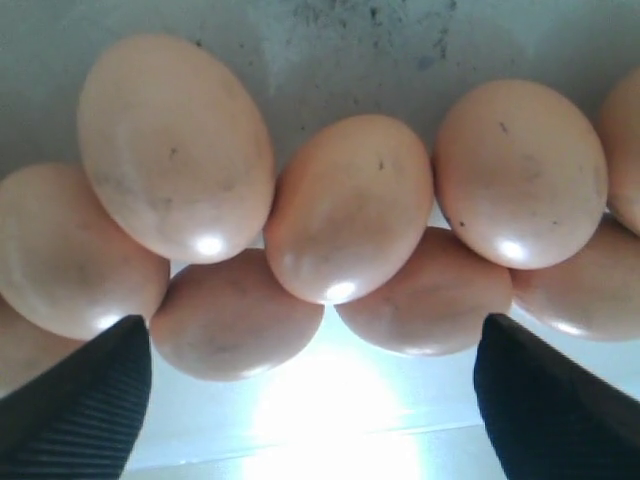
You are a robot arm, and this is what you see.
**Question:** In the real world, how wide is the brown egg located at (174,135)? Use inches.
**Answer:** Best guess: 1.6 inches.

